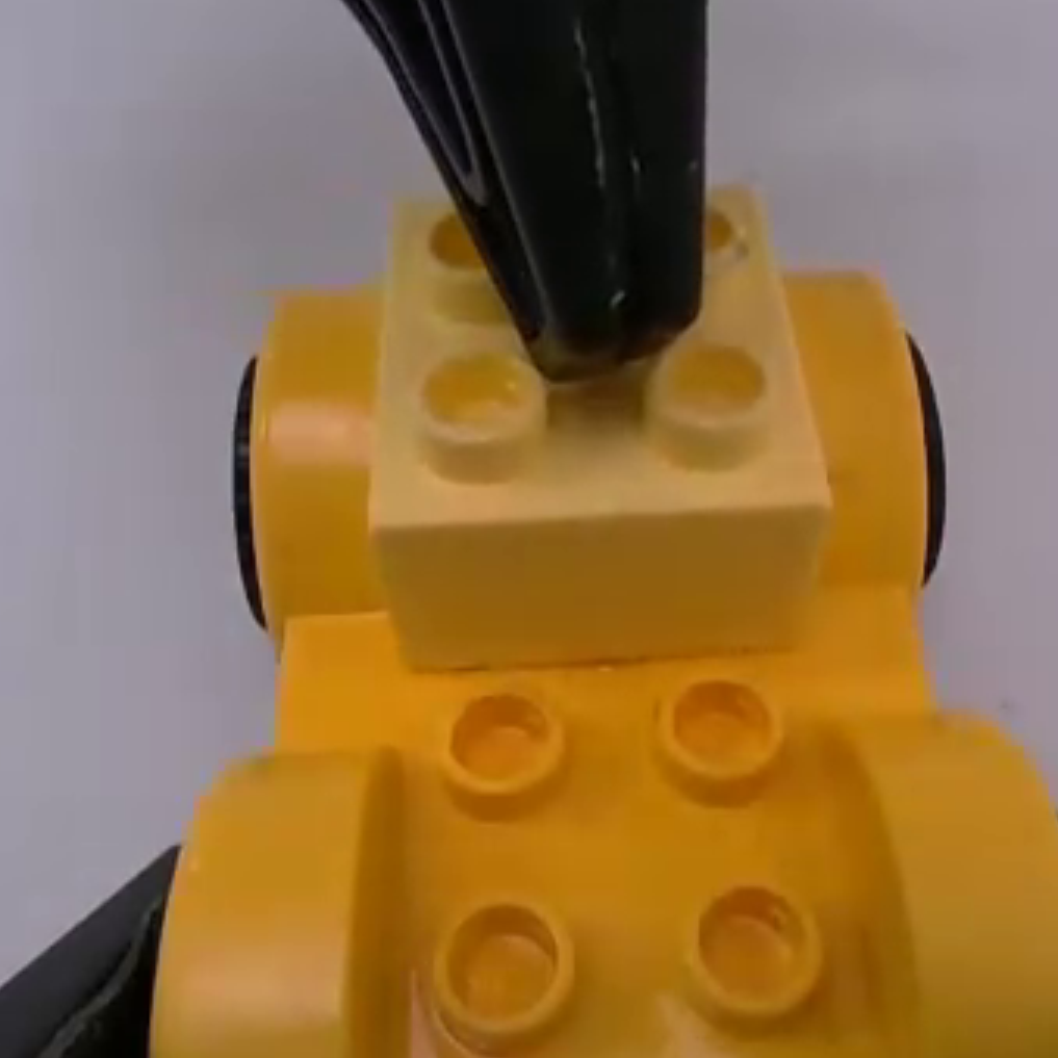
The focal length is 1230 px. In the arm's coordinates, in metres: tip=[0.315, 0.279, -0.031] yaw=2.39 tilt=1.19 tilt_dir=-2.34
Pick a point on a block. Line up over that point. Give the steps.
Block: at (635, 516)
Where the gripper would land: (636, 909)
Error right in the picture ≈ 0.000 m
Error up in the picture ≈ 0.015 m
Picture right, in the arm's axes = (cos(yaw), sin(yaw)) = (cos(2.39), sin(2.39)) = (-0.731, 0.683)
Picture up, in the arm's axes = (-sin(yaw), cos(yaw)) = (-0.683, -0.731)
Move = error right × picture right + error up × picture up = 0.000 × (-0.731, 0.683) + 0.015 × (-0.683, -0.731) = (-0.010, -0.011) m
New position = tip + move = (0.315, 0.279) + (-0.010, -0.011) = (0.305, 0.268) m
Distance to move = √((-0.010)² + (-0.011)²) = 0.015 m
Lined up already (within 0.02 m)? 0.015 < 0.02, so yes
